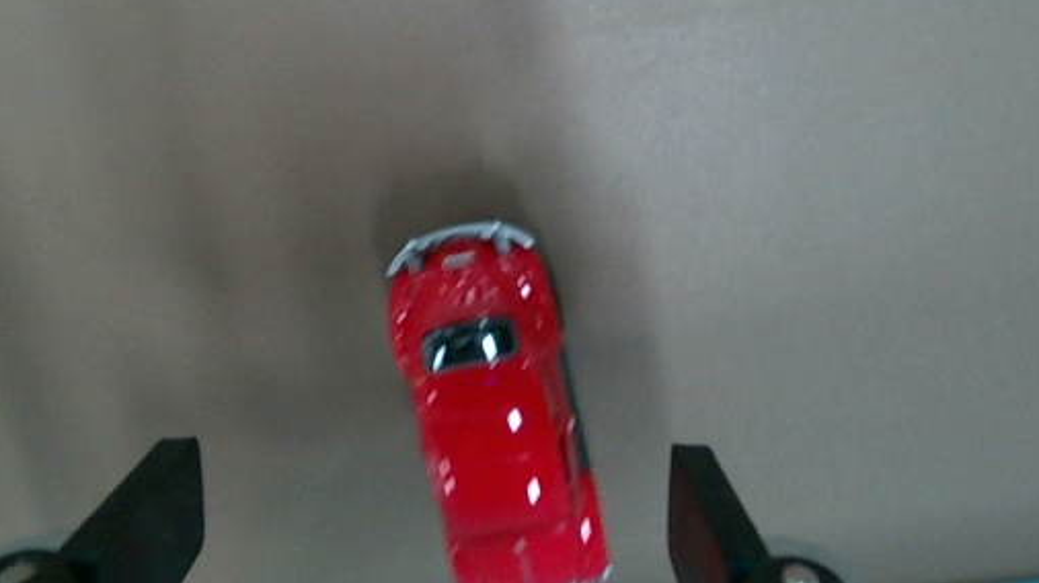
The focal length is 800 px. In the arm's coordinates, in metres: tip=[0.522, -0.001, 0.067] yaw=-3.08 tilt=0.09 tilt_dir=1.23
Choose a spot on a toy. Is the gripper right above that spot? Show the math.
Toy: pixel (475, 306)
Where the gripper would land: (455, 391)
Gap right in the image ≈ 0.005 m
Gap up in the image ≈ 0.020 m
Image right, in the arm's axes = (cos(yaw), sin(yaw)) = (cos(-3.08), sin(-3.08)) = (-0.998, -0.062)
Image up, in the arm's axes = (-sin(yaw), cos(yaw)) = (0.062, -0.998)
Move = gap right × image right + gap up × image up = 0.005 × (-0.998, -0.062) + 0.020 × (0.062, -0.998) = (-0.004, -0.020) m
Target = tip + move = (0.522, -0.001) + (-0.004, -0.020) = (0.518, -0.021) m
Distance to move = √((-0.004)² + (-0.020)²) = 0.02040 m
Lined up (within 0.02 m)? 0.02040 ≥ 0.02, so no
